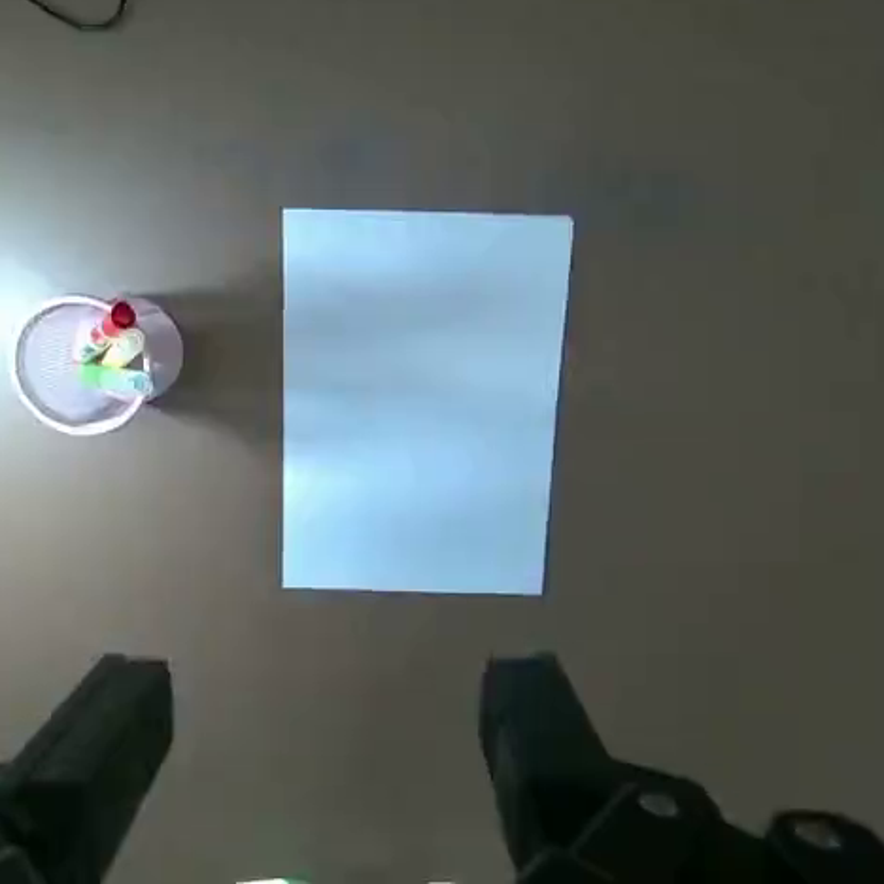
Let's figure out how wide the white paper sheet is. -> 21.0 cm.
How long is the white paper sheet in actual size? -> 29.8 cm.
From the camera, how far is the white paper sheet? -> 56.4 cm.
